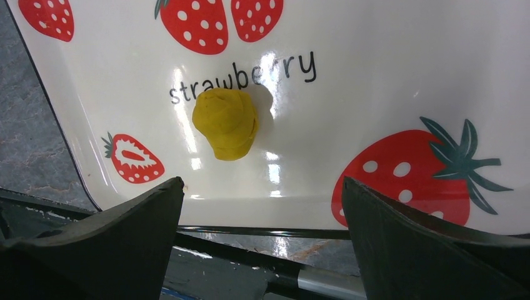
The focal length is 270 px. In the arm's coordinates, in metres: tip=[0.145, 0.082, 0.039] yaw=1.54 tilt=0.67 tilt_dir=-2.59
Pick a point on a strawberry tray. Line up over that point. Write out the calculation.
Strawberry tray: at (388, 94)
Going straight down, the gripper lands at: (282, 161)
Error right in the image ≈ 0.059 m
Error up in the image ≈ 0.046 m
Image right, in the arm's axes = (cos(yaw), sin(yaw)) = (cos(1.54), sin(1.54)) = (0.031, 1.000)
Image up, in the arm's axes = (-sin(yaw), cos(yaw)) = (-1.000, 0.031)
Move = error right · image right + error up · image up = 0.059 · (0.031, 1.000) + 0.046 · (-1.000, 0.031) = (-0.044, 0.060) m
Goal = tip + move = (0.145, 0.082) + (-0.044, 0.060) = (0.101, 0.142) m
Distance to move = √((-0.044)² + 0.060²) = 0.074 m
Already lined up (within 0.02 m)? 0.074 ≥ 0.02, so no
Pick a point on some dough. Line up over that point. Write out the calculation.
Dough: at (227, 122)
Going straight down, the gripper lands at: (282, 161)
Error right in the image ≈ -0.021 m
Error up in the image ≈ 0.030 m
Image right, in the arm's axes = (cos(yaw), sin(yaw)) = (cos(1.54), sin(1.54)) = (0.031, 1.000)
Image up, in the arm's axes = (-sin(yaw), cos(yaw)) = (-1.000, 0.031)
Move = error right · image right + error up · image up = -0.021 · (0.031, 1.000) + 0.030 · (-1.000, 0.031) = (-0.031, -0.020) m
Goal = tip + move = (0.145, 0.082) + (-0.031, -0.020) = (0.114, 0.062) m
Distance to move = √((-0.031)² + (-0.020)²) = 0.037 m
Already lined up (within 0.02 m)? 0.037 ≥ 0.02, so no
